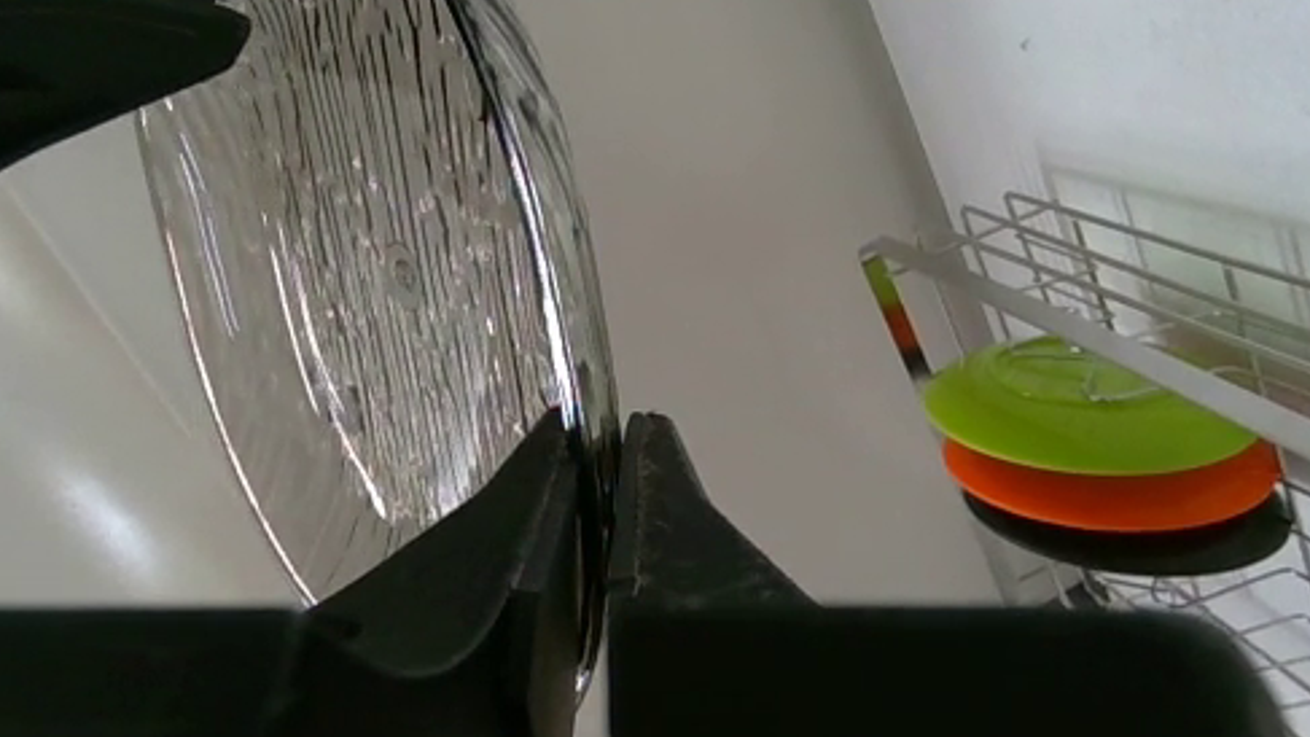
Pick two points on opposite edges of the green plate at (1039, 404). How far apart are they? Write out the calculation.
Real span ≈ 13.1 cm
Opposite edges: (940, 371), (1225, 459)
Span in the image = sqrt((1225 - 940)^2 + (459 - 371)^2) = 298 px
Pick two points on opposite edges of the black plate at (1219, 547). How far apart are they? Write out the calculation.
Real span ≈ 12.5 cm
Opposite edges: (996, 534), (1286, 537)
Span in the image = sqrt((1286 - 996)^2 + (537 - 534)^2) = 290 px
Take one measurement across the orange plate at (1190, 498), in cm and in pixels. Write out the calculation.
Real span ≈ 12.8 cm
Opposite edges: (967, 486), (1270, 486)
Span in the image = 1270 - 967 = 303 px
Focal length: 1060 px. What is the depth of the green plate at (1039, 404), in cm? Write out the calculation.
Depth = focal length * real span / span in the image = 1060 * 13.1 / 298 = 46.6 cm
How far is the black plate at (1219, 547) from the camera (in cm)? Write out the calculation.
Depth = focal length * real span / span in the image = 1060 * 12.5 / 290 = 45.7 cm
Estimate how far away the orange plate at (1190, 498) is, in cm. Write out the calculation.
Depth = focal length * real span / span in the image = 1060 * 12.8 / 303 = 44.8 cm
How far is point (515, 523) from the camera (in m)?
0.099
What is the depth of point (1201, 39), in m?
0.422
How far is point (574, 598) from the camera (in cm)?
12.0
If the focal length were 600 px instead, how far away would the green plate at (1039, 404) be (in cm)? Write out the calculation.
Depth = focal length * real span / span in the image = 600 * 13.1 / 298 = 26.4 cm
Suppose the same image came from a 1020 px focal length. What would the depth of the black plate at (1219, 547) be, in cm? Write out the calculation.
Depth = focal length * real span / span in the image = 1020 * 12.5 / 290 = 44.0 cm
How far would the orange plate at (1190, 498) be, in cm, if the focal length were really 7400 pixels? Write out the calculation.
Depth = focal length * real span / span in the image = 7400 * 12.8 / 303 = 312.6 cm
